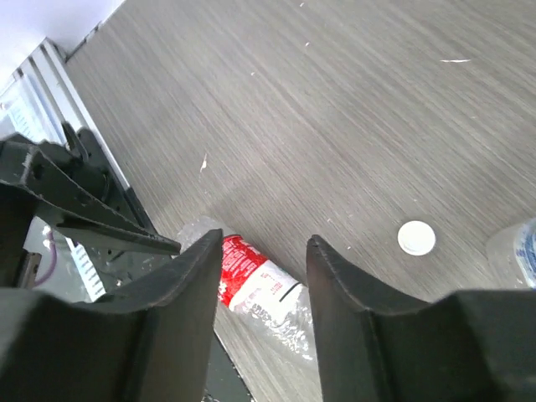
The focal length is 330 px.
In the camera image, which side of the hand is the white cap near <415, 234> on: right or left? Right
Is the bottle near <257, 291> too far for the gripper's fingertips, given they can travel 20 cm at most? No
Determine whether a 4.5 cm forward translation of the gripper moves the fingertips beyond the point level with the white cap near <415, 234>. No
